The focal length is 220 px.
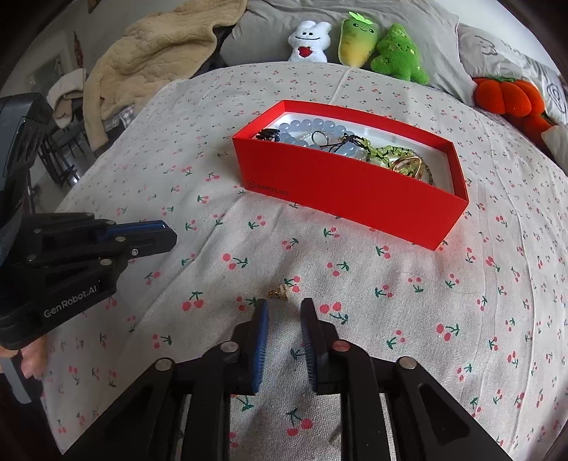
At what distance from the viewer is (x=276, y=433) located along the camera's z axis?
0.080 meters

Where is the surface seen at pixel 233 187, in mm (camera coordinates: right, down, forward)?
(-48, -57, 191)

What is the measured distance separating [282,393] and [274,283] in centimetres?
6.8

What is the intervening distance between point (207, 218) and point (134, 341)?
0.112m

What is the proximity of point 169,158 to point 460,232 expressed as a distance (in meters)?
0.327

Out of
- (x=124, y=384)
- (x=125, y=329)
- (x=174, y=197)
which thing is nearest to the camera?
(x=124, y=384)

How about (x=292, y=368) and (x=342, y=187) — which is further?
(x=342, y=187)

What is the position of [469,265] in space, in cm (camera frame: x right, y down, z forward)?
(14.6, 1.2, 12.8)

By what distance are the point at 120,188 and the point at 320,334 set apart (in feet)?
0.944

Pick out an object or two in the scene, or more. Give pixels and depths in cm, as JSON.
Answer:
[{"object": "red box", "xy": [355, 198], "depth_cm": 14.6}, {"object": "small gold earring", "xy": [278, 293], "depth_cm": 13.5}]

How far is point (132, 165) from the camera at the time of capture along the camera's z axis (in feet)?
0.812

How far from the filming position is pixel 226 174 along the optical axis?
20.0cm

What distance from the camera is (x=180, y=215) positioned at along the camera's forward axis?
17.4 centimetres

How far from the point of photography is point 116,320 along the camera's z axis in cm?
11.9

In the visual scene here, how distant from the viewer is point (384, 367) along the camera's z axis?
68mm

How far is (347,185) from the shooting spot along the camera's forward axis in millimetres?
140

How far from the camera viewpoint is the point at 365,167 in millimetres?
122

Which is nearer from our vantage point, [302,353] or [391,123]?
[302,353]
